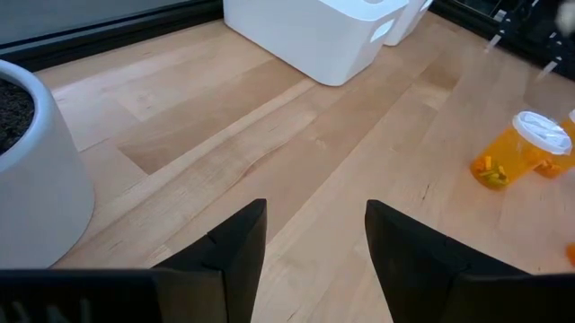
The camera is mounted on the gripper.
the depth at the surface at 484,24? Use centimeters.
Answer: 56.8 cm
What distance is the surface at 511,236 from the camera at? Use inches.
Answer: 9.6 in
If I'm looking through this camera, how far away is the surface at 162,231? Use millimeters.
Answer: 176 mm
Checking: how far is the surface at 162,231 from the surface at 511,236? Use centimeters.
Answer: 27.5 cm
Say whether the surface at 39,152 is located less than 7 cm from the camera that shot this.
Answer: no
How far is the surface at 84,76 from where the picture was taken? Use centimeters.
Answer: 24.6 cm
